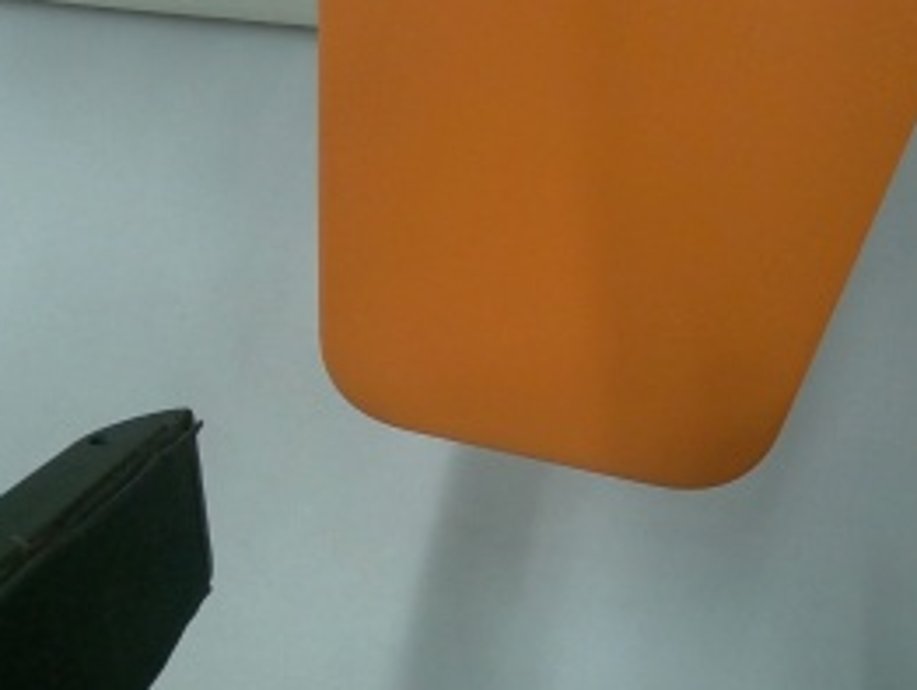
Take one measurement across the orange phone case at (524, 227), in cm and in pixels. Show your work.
True size ≈ 7.3 cm
Opposite edges: (323, 227), (866, 227)
Size in pixels = 866 − 323 = 543 px
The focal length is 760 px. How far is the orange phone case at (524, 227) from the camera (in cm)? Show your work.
Distance from the camera = focal length × true size / size in pixels = 760 × 7.3 / 543 = 10.2 cm
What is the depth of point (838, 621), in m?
0.167
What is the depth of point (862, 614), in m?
0.167
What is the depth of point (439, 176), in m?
0.101
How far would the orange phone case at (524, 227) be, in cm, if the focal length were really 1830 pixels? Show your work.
Distance from the camera = focal length × true size / size in pixels = 1830 × 7.3 / 543 = 24.6 cm
